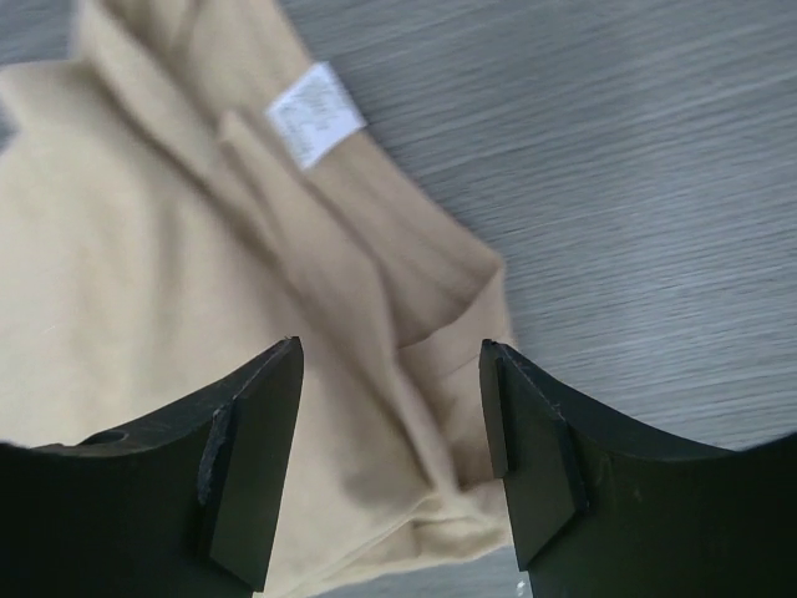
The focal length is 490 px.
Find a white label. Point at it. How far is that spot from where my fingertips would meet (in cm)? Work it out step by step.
Where the fingertips would meet: pixel (391, 357), depth ≈ 14.9 cm
White label: pixel (316, 115), depth ≈ 18.7 cm
Forward = object depth - fingertip depth = 18.7 - 14.9 = 3.8 cm
Right of the fingertips ≈ -2.9 cm
Down from the fingertips ≈ -8.8 cm
Straight-line distance = sqrt(forward^2 + right^2 + down^2) = sqrt(3.8^2 + (-2.9)^2 + (-8.8)^2) = 10.0 cm
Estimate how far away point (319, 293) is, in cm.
19.3
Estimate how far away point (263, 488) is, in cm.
10.9
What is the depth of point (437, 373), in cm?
18.9
